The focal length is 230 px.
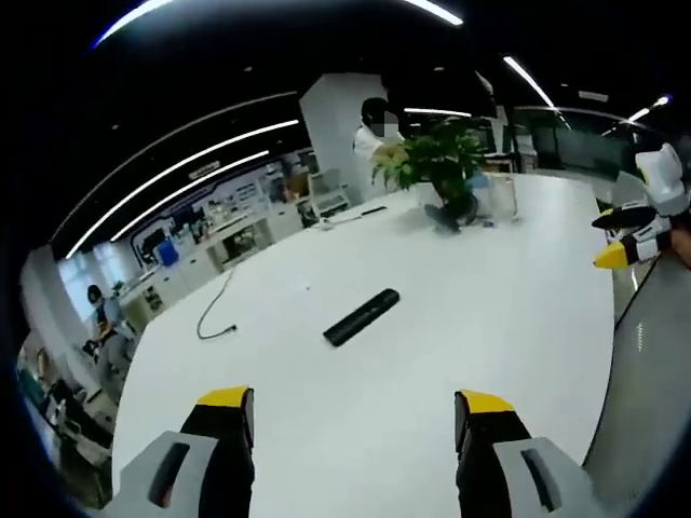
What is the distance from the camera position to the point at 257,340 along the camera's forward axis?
415 mm

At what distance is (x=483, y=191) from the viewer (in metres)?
0.581

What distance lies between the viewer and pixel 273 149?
3874 millimetres

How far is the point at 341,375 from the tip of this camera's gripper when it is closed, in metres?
0.194

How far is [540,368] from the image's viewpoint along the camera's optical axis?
19.5 cm

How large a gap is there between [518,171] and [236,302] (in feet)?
6.733

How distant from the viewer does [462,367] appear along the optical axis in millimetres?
248

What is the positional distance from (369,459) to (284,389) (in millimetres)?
167

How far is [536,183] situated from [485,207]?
636 mm

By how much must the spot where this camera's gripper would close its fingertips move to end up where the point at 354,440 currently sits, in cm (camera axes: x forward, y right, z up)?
(8.1, 0.0, -13.2)

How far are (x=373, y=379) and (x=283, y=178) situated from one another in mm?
3431

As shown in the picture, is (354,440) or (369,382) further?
(369,382)

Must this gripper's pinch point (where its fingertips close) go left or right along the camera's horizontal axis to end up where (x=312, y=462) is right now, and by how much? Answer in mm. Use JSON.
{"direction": "left", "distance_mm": 47}

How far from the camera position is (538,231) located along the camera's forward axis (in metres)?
0.461

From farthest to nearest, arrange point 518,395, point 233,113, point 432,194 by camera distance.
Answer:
point 233,113 > point 432,194 > point 518,395

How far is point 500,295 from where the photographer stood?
33.1cm

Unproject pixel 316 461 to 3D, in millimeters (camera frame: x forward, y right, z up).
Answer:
(189, -45, -206)

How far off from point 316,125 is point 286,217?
191.2 centimetres

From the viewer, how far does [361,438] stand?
0.678ft

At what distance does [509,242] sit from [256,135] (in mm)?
4819

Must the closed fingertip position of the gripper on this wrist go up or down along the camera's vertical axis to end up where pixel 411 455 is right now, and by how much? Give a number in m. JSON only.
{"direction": "down", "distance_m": 0.131}

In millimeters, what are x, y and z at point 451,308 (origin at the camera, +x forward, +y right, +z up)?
(347, 154, -53)

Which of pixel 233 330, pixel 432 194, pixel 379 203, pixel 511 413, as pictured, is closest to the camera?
pixel 511 413

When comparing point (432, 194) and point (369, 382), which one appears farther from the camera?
point (432, 194)

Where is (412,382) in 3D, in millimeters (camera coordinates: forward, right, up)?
(255, 69, -132)

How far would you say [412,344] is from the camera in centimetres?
30.9
